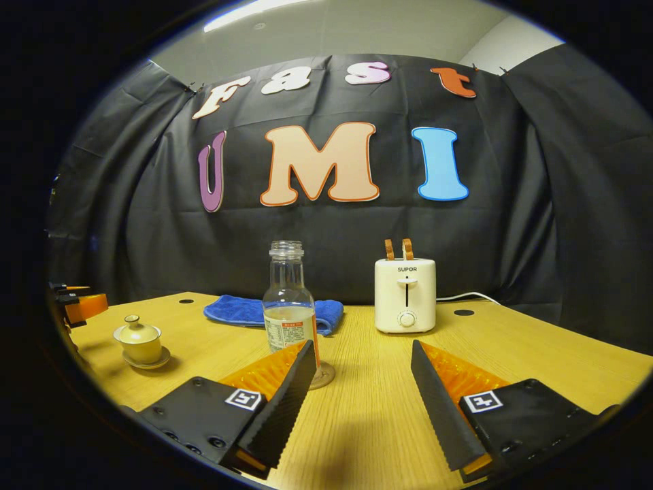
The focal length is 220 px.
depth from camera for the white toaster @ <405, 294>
36.7 cm.
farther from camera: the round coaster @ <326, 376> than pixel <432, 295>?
No.
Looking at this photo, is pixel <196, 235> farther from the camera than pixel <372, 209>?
Yes.
